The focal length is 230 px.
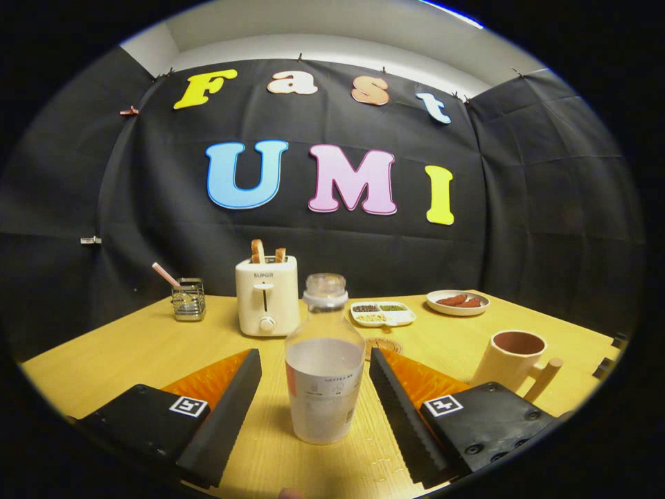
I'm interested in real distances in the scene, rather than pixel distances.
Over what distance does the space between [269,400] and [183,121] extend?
108.3 cm

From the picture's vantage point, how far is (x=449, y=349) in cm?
35.9

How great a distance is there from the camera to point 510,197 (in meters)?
0.895

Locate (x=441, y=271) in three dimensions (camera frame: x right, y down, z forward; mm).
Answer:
(490, 107, 933)

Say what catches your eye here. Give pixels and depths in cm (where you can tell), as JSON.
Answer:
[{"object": "clear plastic bottle", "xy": [324, 360]}, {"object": "round wooden coaster", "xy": [384, 345]}, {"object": "beige ceramic cup", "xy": [512, 356]}, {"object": "light wooden desk", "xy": [149, 346], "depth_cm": 29.7}, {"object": "cream toaster", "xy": [268, 295], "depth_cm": 41.0}]

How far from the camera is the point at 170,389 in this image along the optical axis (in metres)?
0.068

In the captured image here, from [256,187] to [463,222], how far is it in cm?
93.2

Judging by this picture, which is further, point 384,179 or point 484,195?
point 484,195

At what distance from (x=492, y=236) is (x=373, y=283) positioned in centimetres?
76.4

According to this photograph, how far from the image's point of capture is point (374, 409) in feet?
0.709

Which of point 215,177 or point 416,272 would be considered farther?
point 416,272

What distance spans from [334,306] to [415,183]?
90.1cm

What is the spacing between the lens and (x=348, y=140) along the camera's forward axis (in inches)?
31.88

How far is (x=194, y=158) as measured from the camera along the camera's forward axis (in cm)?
66.8

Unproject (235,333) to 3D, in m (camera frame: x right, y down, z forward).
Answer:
(-0.208, 0.205, 0.426)

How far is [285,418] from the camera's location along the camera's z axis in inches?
7.81

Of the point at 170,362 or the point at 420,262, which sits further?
the point at 420,262

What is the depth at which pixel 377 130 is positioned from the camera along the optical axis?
33.25 inches
